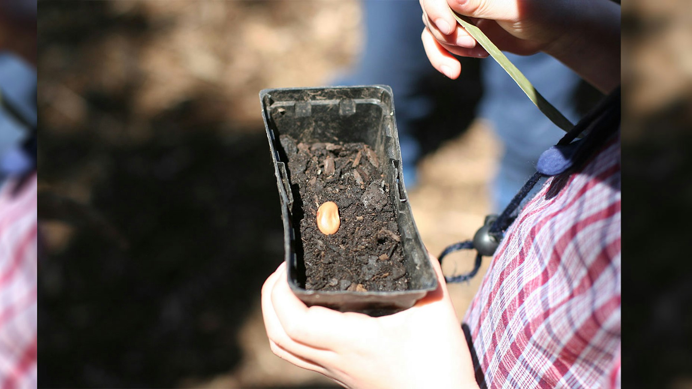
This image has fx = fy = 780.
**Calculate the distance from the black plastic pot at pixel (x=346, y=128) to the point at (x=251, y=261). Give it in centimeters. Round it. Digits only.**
13

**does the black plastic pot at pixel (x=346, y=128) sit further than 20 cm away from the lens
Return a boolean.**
true

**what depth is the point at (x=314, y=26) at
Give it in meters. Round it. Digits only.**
0.46

